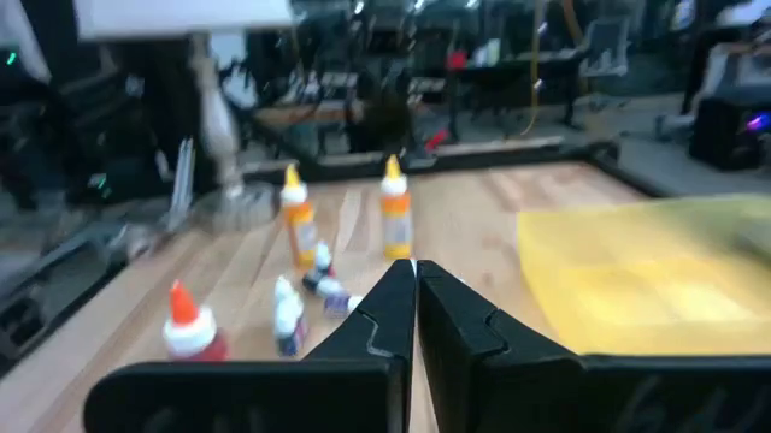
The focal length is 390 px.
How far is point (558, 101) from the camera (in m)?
4.809
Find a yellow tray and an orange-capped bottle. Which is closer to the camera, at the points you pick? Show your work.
Yellow tray: at (648, 286), depth ≈ 38.0 cm
Orange-capped bottle: at (295, 205), depth ≈ 44.6 cm
Comparison: 38.0 < 44.6
Closer: yellow tray
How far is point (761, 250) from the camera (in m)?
0.394
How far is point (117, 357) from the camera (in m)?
0.351
